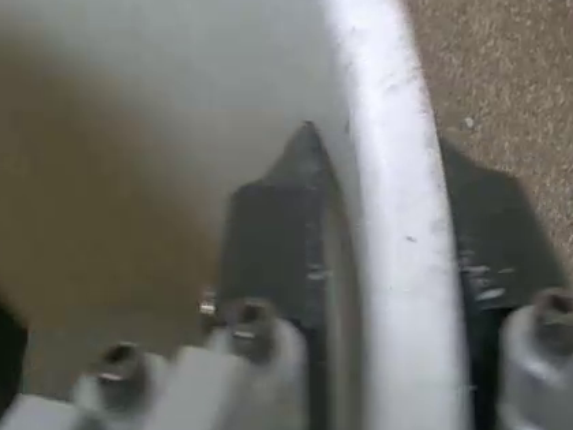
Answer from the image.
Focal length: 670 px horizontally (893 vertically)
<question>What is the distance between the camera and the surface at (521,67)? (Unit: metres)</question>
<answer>0.388 m</answer>
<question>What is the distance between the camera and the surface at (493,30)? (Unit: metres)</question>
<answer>0.395 m</answer>
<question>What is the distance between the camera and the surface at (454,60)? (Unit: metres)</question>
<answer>0.393 m</answer>
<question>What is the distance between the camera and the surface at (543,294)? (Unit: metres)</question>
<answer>0.087 m</answer>
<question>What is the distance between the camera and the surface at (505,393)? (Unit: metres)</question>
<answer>0.086 m</answer>
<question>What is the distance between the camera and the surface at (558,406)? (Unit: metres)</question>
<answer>0.079 m</answer>
